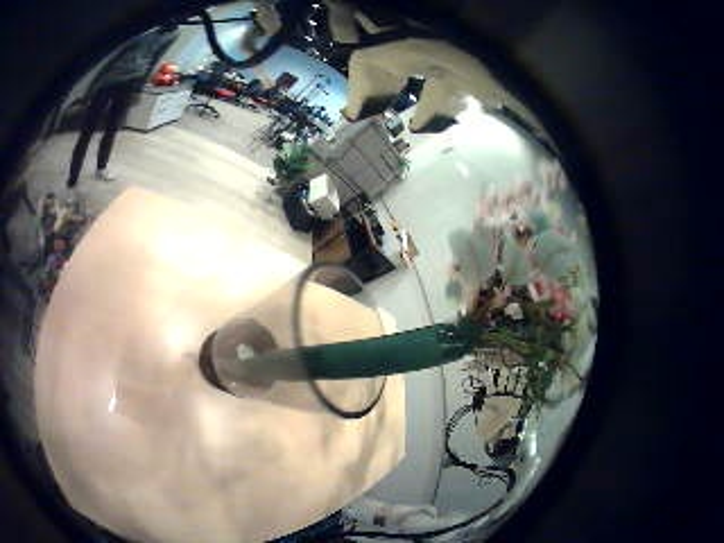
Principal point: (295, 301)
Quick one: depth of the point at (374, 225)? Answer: 139.4 centimeters
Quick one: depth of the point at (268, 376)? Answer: 8.8 centimeters
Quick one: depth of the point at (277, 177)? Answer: 158.5 centimeters
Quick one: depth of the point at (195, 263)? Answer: 30.2 centimeters
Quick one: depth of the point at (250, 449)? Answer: 23.8 centimeters
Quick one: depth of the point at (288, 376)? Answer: 7.4 centimeters
